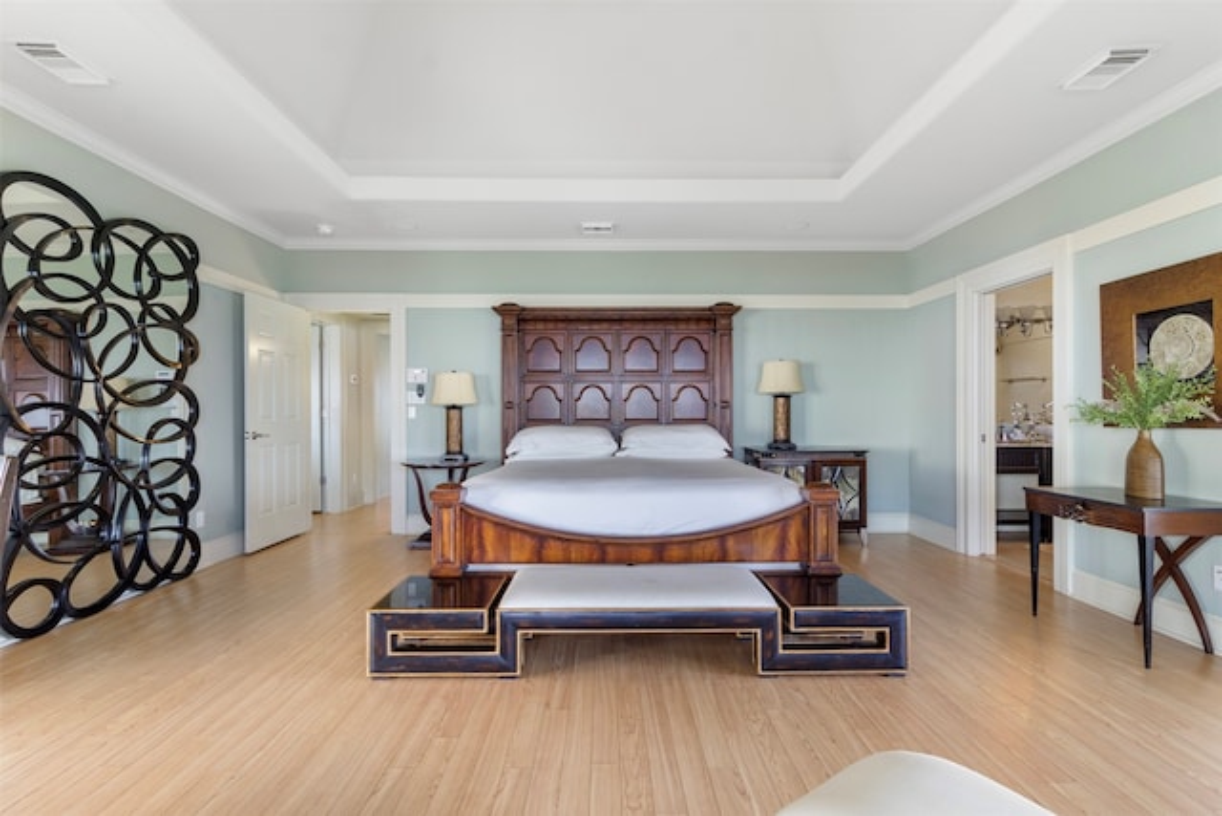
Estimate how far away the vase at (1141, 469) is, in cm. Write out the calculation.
Endpoints: (1144, 429), (1144, 501)
True size ≈ 32.3 cm
Size in the image = 501 - 429 = 72 px
Focal length ≈ 610 px
Depth = focal length · true size / size in the image = 610 · 32.3 / 72 = 273.7 cm
